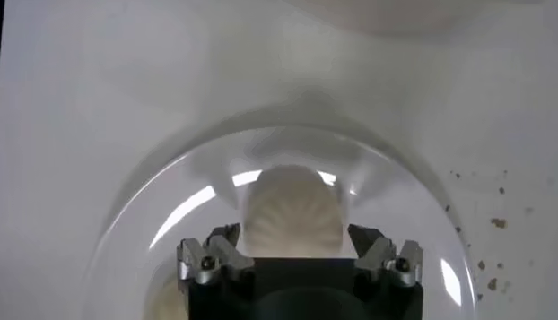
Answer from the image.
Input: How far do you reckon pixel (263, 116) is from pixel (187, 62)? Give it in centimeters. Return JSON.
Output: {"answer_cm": 8.0}
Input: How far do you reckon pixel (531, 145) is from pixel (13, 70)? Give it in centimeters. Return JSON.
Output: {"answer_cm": 46.1}
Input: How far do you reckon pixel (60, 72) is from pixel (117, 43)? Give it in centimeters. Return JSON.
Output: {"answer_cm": 5.3}
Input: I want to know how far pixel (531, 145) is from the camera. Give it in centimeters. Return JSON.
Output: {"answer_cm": 26.8}
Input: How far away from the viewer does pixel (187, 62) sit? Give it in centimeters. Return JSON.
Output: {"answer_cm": 25.2}
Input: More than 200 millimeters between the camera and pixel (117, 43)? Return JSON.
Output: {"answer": true}
